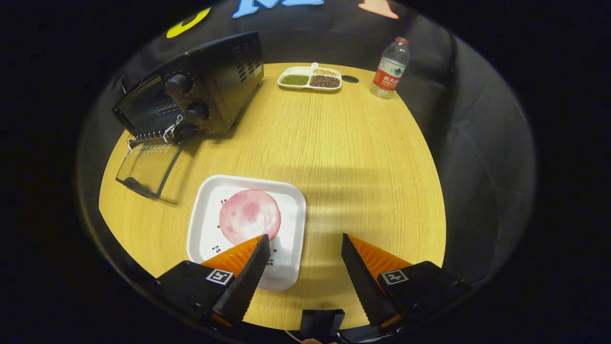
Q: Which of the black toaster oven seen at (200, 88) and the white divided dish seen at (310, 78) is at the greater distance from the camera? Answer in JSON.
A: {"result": "white divided dish"}
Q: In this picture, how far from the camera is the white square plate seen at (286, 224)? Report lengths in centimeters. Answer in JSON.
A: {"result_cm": 16.6}
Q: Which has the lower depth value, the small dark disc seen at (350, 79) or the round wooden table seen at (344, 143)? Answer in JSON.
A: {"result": "round wooden table"}
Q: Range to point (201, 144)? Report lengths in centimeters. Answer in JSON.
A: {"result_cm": 23.6}
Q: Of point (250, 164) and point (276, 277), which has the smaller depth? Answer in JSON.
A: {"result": "point (276, 277)"}
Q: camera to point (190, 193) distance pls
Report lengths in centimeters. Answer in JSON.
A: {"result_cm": 18.3}
